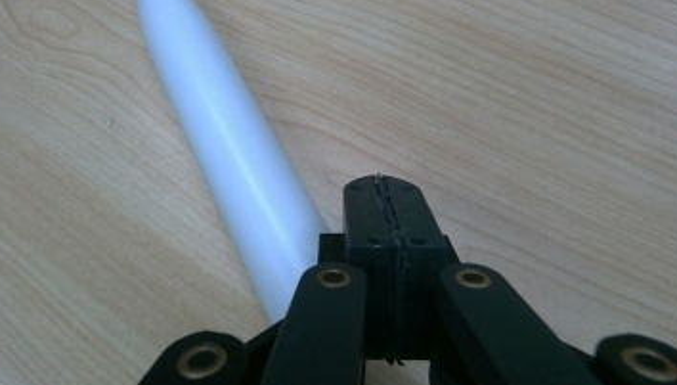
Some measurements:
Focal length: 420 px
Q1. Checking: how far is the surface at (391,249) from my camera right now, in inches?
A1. 3.0

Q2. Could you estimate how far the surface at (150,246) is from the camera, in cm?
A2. 13.2

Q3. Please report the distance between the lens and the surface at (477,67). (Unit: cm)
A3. 14.9

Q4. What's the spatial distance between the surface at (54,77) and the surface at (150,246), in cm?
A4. 8.3

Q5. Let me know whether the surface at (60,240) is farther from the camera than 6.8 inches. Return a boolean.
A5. false

